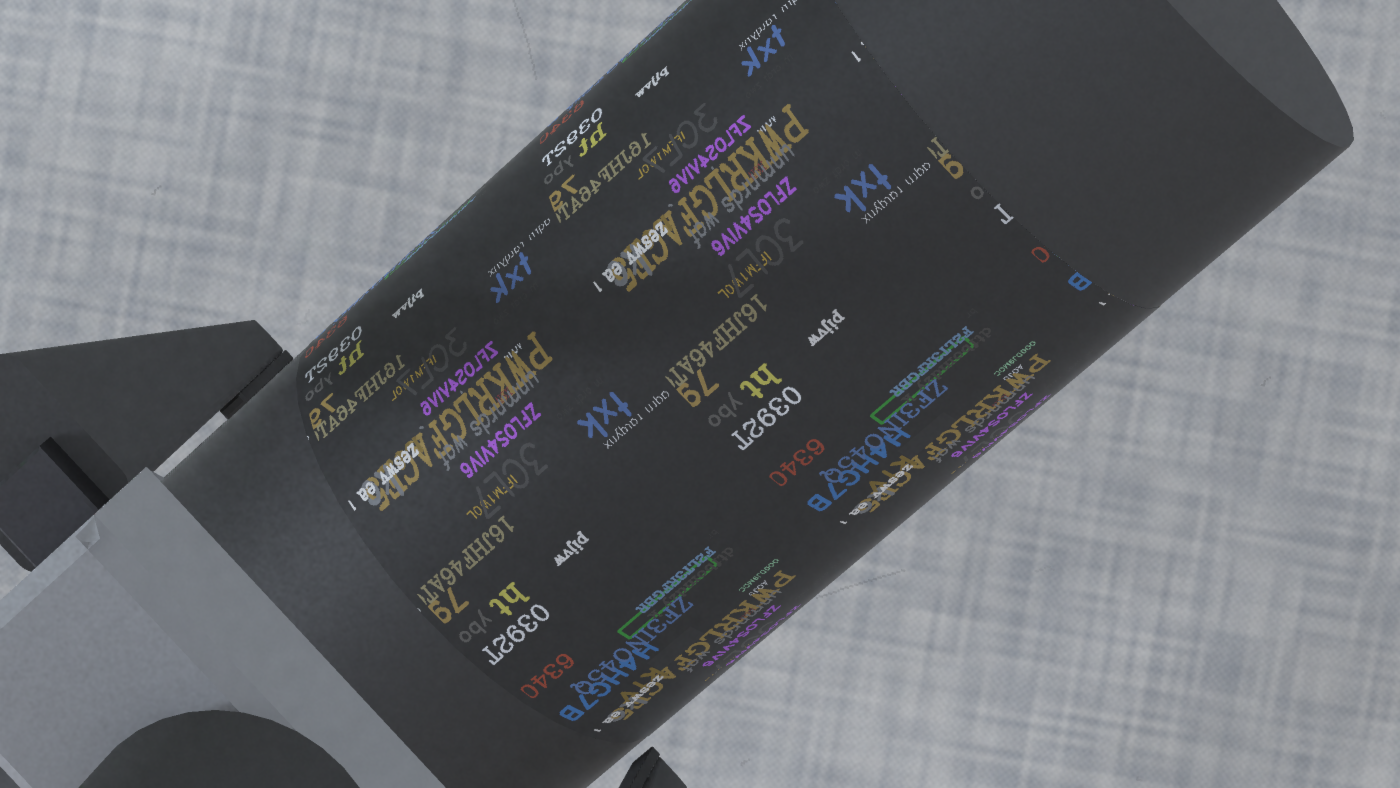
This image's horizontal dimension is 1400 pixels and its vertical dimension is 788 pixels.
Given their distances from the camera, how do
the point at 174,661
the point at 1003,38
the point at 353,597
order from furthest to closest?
the point at 353,597
the point at 1003,38
the point at 174,661

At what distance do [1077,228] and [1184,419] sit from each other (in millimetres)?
252

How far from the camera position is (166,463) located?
2.902ft

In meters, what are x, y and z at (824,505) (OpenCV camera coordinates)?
(0.020, 0.018, 0.664)

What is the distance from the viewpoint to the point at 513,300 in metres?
0.662

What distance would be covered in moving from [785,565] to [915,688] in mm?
219

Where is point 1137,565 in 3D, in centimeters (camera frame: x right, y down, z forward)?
(9.3, 3.6, 88.6)

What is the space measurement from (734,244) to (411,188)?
0.814 ft

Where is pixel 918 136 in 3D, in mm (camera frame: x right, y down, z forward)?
(33, -39, 634)

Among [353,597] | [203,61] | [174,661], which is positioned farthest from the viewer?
[203,61]

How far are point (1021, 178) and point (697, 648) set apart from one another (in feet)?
0.330

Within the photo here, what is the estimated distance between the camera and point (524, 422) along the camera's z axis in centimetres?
65.9

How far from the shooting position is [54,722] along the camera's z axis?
0.569 m

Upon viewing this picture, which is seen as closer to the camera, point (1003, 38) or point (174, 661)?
point (174, 661)

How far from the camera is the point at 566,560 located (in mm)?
663

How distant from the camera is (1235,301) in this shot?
0.884 metres

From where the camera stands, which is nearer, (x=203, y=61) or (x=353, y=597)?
(x=353, y=597)

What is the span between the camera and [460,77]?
88.3 centimetres

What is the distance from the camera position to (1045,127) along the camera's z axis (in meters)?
0.630

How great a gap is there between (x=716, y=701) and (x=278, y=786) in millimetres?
348

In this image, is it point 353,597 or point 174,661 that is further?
point 353,597

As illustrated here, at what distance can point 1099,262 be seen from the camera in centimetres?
64.5

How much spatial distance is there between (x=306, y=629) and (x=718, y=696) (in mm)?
223
